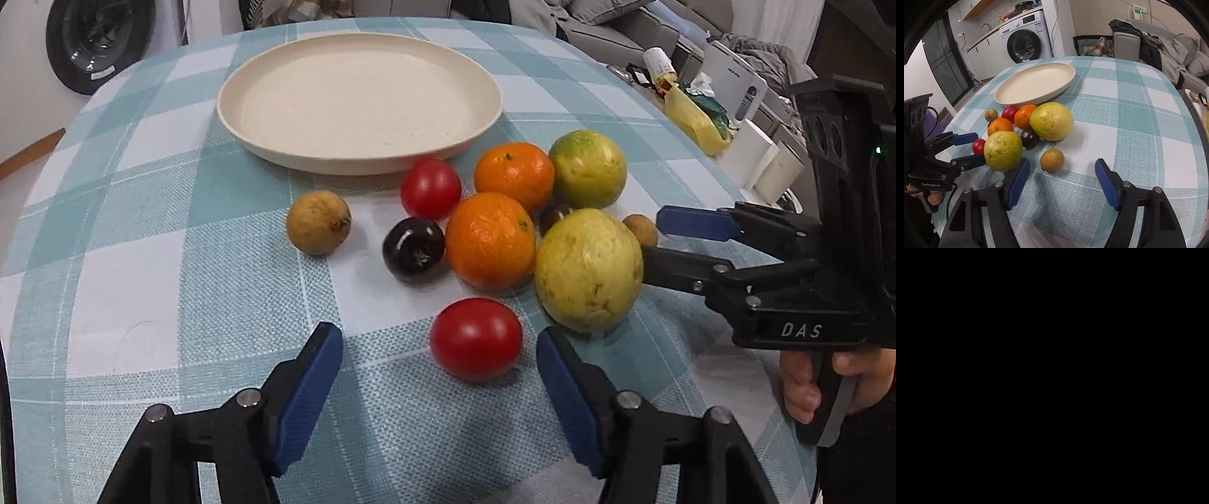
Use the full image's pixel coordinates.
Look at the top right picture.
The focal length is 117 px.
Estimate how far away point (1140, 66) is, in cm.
28.4
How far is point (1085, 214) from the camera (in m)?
0.09
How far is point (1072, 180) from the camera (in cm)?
12.0
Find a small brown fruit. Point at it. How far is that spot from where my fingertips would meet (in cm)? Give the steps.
Where the fingertips would meet: pixel (1063, 164), depth ≈ 12.9 cm
Small brown fruit: pixel (1052, 160), depth ≈ 11.5 cm
Ahead = object depth - fingertip depth = 11.5 - 12.9 = -1.4 cm
Right of the fingertips ≈ -1.1 cm
Down from the fingertips ≈ -0.8 cm
Distance = √(ahead² + right² + down²) = √((-1.4)² + (-1.1)² + (-0.8)²) = 2.0 cm
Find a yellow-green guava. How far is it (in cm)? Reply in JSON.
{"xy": [1003, 150], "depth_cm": 11.0}
